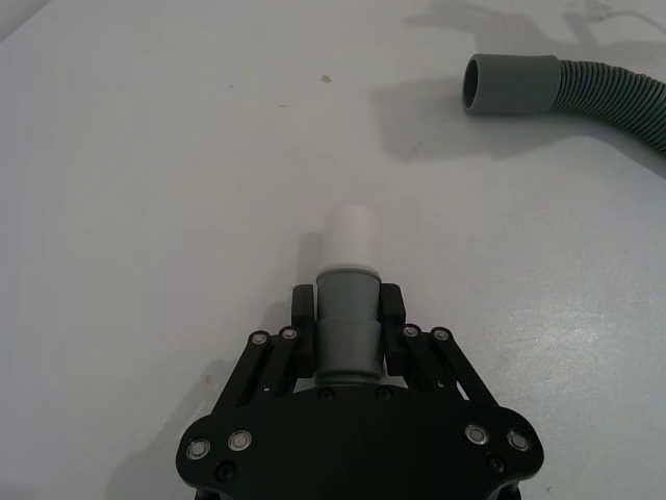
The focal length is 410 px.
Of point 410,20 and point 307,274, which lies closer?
point 307,274

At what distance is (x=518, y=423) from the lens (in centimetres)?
10.1

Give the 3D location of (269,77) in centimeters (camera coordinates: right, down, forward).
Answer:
(-3.4, -9.4, 22.1)

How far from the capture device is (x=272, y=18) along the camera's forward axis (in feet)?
0.796

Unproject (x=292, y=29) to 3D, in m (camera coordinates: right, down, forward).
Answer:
(-0.023, -0.131, 0.240)

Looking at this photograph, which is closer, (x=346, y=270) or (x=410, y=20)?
(x=346, y=270)

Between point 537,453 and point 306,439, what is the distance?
0.054 meters

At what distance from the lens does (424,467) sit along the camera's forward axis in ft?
0.299

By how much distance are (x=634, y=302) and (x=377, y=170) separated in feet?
0.441

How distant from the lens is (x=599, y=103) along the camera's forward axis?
223 millimetres

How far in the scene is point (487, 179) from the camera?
20.6 centimetres

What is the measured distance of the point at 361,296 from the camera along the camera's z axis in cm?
15.6

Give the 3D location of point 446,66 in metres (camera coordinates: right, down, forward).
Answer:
(0.069, -0.111, 0.243)

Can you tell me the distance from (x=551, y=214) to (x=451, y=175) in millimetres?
55

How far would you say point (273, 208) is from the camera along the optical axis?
191 mm

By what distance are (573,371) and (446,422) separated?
0.308ft

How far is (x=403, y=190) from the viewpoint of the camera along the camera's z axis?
195mm

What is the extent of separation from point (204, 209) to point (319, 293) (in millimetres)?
70

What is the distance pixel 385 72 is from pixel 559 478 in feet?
0.685

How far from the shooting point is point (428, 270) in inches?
6.91
